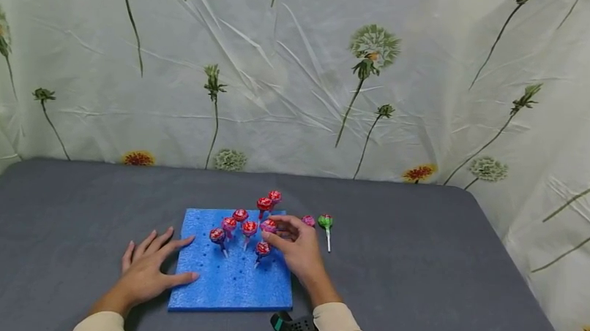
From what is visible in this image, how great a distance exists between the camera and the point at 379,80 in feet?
1.984

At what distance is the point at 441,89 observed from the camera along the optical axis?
61.3cm

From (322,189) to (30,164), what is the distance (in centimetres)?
61.5

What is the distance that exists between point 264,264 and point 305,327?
14.1 centimetres

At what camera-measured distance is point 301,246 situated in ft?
1.779

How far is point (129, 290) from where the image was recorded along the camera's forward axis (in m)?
0.481

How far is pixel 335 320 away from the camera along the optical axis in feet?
1.508

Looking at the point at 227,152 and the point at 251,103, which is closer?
the point at 251,103

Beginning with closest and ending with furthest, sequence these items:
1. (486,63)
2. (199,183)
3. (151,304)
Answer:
(151,304)
(486,63)
(199,183)

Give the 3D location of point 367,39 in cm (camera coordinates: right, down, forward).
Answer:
(12.0, -23.0, 54.8)

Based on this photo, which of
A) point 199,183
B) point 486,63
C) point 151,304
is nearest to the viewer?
point 151,304

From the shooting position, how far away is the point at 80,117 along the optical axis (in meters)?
0.630

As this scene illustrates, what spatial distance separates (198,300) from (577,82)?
0.728 meters

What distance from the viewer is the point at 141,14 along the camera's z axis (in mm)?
491

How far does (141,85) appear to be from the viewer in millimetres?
586

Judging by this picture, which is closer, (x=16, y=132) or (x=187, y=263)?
(x=187, y=263)

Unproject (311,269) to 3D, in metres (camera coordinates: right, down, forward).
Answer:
(0.023, 0.168, 0.525)

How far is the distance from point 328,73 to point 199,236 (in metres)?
0.391

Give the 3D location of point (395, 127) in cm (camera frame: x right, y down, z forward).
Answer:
(20.0, -8.6, 68.4)

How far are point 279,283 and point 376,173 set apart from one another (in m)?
0.351

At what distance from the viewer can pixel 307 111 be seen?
0.659 metres

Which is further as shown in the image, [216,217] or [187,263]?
[216,217]

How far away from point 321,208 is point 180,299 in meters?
0.318
